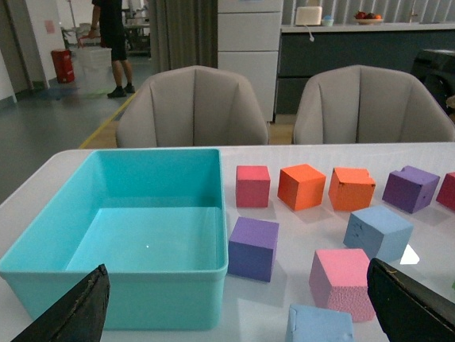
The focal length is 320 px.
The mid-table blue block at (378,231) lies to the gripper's right.
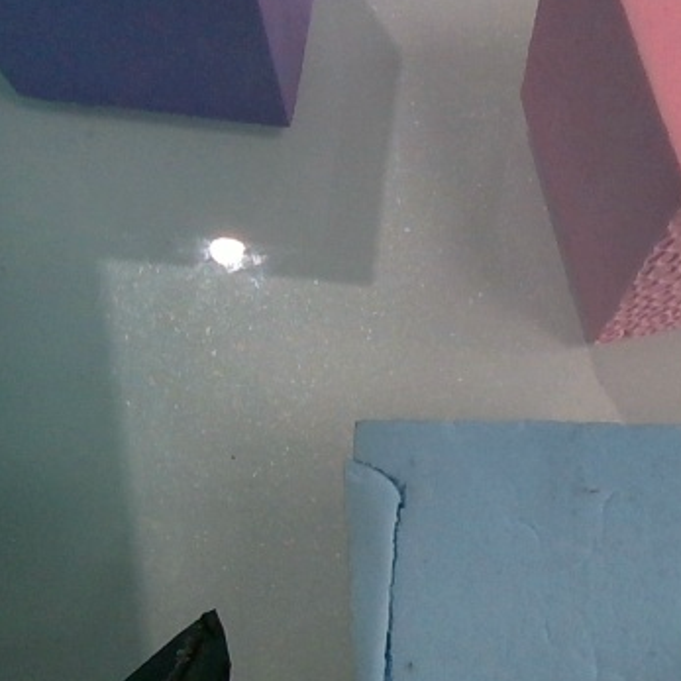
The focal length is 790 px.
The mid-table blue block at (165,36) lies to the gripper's left.
